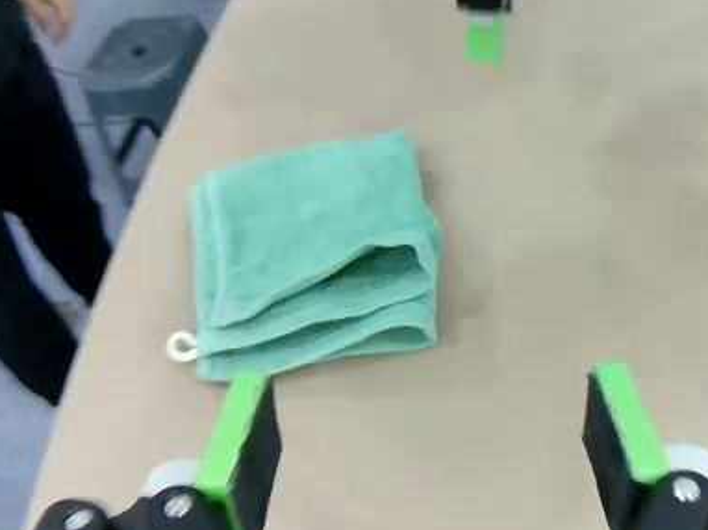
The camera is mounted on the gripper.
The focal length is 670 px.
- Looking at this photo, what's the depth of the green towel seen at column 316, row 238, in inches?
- Depth: 18.7 in.
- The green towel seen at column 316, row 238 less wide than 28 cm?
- Yes.
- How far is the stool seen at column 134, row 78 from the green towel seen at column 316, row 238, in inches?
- Somewhere around 44.0 in.
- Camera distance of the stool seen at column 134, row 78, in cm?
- Looks like 138.1 cm.
